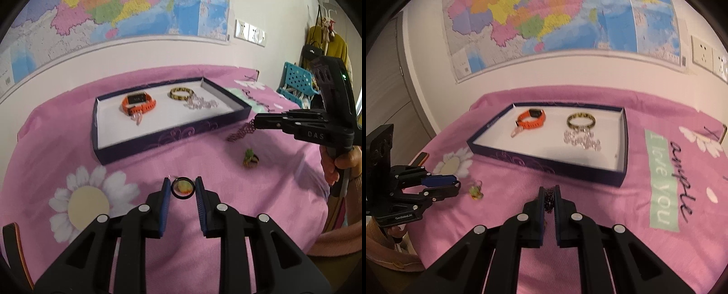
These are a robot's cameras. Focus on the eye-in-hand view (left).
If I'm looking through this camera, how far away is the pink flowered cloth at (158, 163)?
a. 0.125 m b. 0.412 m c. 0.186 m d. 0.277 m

c. 0.186 m

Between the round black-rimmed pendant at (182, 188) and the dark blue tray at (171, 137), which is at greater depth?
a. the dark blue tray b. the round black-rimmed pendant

a. the dark blue tray

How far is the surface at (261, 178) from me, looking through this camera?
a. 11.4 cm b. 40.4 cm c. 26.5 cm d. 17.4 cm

d. 17.4 cm

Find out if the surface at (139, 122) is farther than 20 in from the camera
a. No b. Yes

a. No

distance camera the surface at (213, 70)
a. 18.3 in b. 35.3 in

a. 18.3 in

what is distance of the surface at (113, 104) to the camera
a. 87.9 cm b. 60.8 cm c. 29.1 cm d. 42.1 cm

c. 29.1 cm

